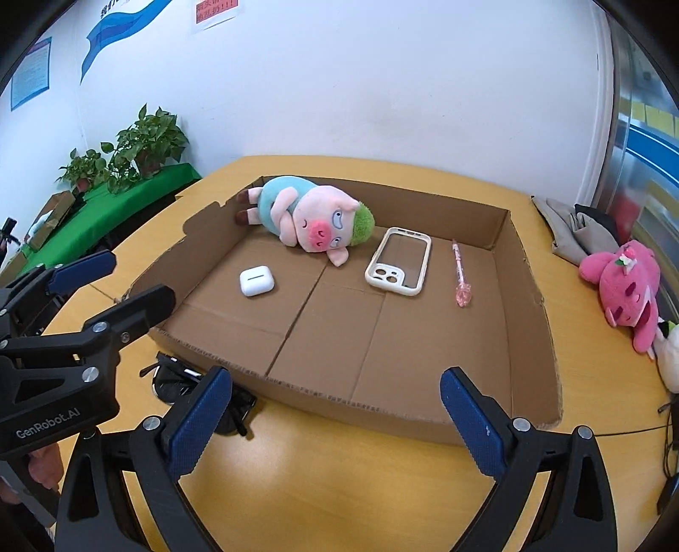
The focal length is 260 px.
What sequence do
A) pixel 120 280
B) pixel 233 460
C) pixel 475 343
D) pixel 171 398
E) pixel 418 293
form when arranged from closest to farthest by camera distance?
pixel 233 460
pixel 171 398
pixel 475 343
pixel 418 293
pixel 120 280

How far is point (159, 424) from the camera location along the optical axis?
61 millimetres

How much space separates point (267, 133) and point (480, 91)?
2.457 ft

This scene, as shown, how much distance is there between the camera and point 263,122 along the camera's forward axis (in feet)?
2.597

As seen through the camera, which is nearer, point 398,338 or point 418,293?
point 398,338

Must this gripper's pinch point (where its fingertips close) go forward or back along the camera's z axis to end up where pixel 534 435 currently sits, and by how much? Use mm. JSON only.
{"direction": "back", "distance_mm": 75}

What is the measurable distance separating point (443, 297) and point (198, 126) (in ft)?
3.816

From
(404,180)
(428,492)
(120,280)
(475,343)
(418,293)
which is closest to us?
(428,492)

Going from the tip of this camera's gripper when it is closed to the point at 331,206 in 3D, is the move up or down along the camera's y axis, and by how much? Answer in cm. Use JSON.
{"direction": "up", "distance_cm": 15.1}

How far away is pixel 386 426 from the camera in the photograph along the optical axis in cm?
18.2

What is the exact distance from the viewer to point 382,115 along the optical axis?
66.6 cm

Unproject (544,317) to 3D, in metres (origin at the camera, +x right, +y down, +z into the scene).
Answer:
(0.203, 0.024, 0.193)

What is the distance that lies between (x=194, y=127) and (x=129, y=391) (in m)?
1.119

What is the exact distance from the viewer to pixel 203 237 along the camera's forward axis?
339mm

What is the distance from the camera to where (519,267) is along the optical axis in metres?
0.272

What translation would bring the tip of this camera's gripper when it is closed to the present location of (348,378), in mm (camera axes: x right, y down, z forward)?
(12, 46, 115)

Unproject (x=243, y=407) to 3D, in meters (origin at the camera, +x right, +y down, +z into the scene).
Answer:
(-0.085, 0.107, 0.218)

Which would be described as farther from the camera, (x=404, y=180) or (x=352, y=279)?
(x=404, y=180)

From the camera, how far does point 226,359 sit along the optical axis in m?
0.259

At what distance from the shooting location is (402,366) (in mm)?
252

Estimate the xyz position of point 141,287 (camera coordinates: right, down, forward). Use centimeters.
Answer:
(-23.3, -0.7, 25.2)

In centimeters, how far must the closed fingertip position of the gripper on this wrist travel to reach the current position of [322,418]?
12.4

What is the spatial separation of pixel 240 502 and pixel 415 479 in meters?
0.154

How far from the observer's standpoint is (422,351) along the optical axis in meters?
0.262

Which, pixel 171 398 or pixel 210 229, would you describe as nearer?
pixel 171 398

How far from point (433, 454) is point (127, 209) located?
3.947 feet

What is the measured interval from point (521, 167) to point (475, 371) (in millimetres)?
754
